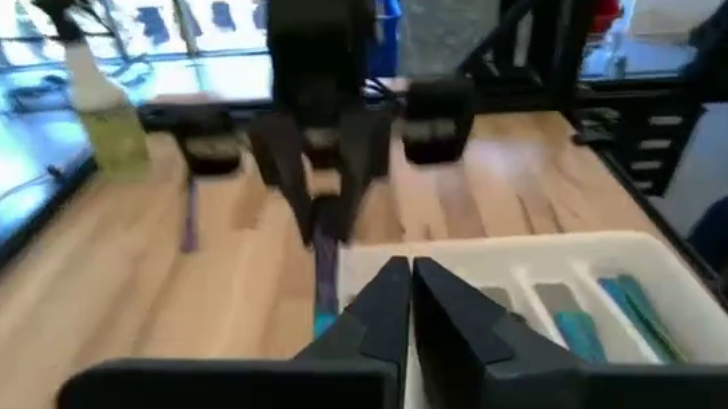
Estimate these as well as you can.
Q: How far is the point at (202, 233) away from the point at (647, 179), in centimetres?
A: Close to 79.6 centimetres.
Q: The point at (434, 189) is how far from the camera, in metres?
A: Its depth is about 0.580 metres.
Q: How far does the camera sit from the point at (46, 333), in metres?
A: Around 0.430 metres.
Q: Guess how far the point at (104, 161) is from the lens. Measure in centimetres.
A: I'd say 61.3 centimetres.
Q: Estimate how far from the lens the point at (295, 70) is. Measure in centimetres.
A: Maybe 24.5 centimetres.
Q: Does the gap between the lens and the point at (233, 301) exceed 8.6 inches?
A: yes
